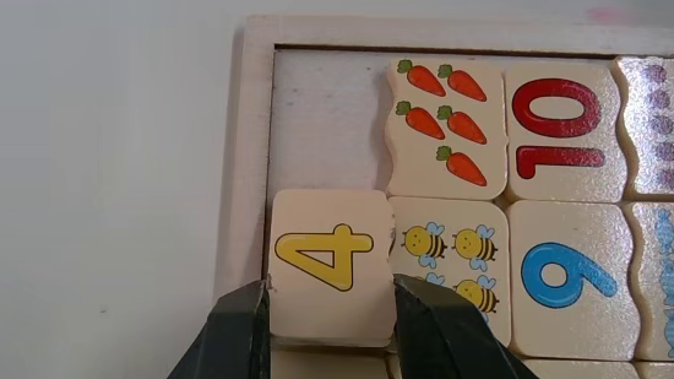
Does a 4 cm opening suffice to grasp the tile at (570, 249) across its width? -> Yes.
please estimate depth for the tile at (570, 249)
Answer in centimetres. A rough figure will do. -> It's 11 cm away.
